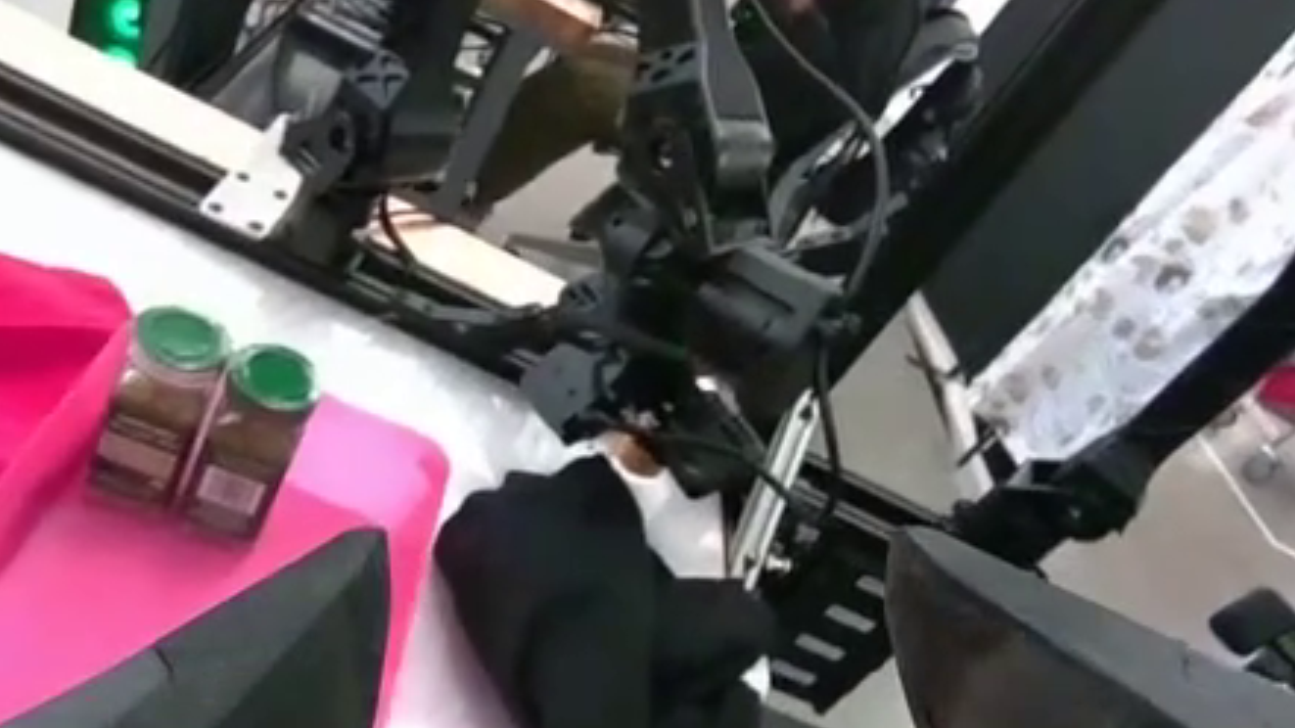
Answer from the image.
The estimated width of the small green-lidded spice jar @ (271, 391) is 39 mm.
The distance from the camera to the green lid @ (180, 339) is 439 mm.
